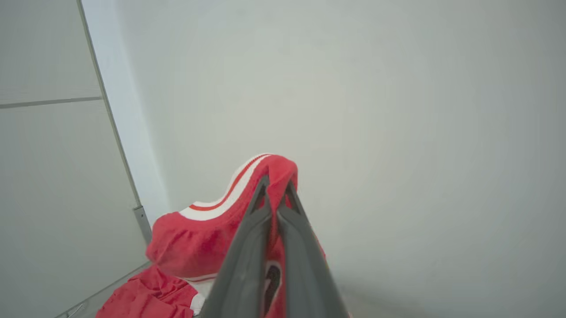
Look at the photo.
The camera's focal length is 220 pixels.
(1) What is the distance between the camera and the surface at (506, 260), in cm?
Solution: 38.0 cm
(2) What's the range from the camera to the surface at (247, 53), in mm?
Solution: 510 mm
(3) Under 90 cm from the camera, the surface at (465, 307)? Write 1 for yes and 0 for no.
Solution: 1
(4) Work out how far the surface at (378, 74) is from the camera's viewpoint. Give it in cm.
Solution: 40.8 cm
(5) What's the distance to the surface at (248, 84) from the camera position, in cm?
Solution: 54.1 cm
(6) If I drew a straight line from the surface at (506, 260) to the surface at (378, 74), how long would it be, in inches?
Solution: 16.9 in
